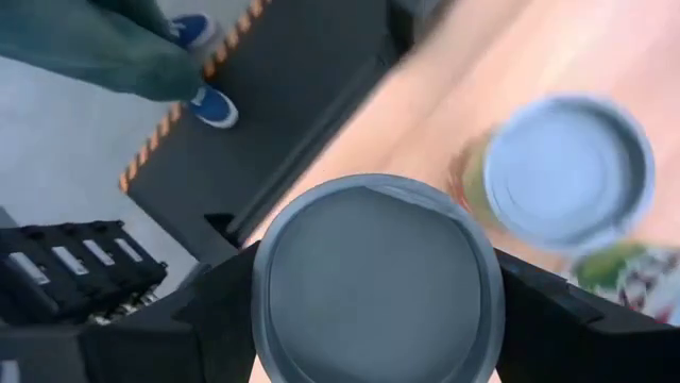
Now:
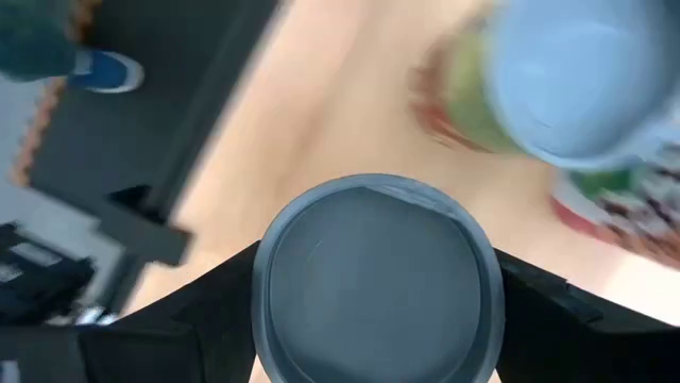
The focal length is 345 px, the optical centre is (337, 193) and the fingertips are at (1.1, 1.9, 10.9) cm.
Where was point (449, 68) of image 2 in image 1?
[469, 160]
